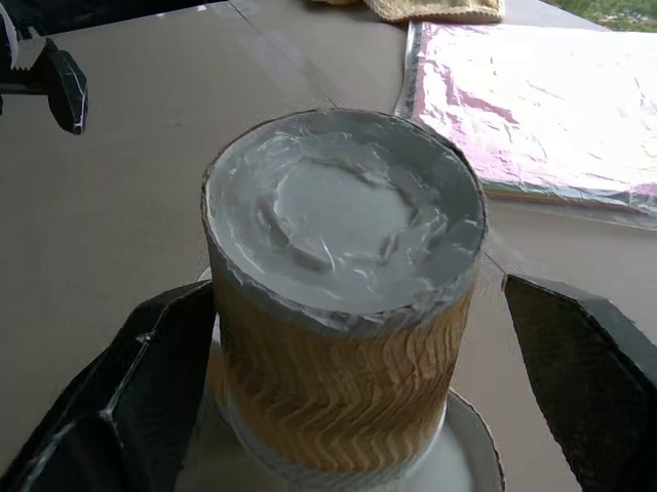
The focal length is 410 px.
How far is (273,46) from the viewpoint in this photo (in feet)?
1.569

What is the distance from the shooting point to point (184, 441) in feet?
0.243

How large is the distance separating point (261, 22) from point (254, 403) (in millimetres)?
556

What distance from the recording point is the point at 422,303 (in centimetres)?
6.7

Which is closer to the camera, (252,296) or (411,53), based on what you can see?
(252,296)

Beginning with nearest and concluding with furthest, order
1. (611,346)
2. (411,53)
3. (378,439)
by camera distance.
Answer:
(611,346)
(378,439)
(411,53)

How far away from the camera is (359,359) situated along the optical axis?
2.84 inches

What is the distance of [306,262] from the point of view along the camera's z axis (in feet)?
0.223

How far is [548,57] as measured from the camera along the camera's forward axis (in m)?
0.426

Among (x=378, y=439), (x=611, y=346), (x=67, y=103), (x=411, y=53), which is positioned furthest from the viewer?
(x=411, y=53)

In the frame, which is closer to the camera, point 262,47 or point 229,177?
point 229,177

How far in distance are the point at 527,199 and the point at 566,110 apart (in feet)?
0.414

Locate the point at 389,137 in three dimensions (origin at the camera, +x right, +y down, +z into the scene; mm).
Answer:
(14, -23, 87)

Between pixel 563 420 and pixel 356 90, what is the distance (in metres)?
0.384

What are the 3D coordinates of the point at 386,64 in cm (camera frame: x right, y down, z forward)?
(6.8, -20.3, 44.5)

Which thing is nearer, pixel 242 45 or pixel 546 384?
pixel 546 384

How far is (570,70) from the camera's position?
1.340ft

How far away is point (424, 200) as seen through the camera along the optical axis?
77 millimetres

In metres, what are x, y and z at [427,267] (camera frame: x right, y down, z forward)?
(0.017, 0.003, 0.068)

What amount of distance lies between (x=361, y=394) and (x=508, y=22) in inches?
21.99

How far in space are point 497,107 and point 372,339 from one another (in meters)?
0.362

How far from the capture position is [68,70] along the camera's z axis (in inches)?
8.28

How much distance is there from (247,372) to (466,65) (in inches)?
16.80
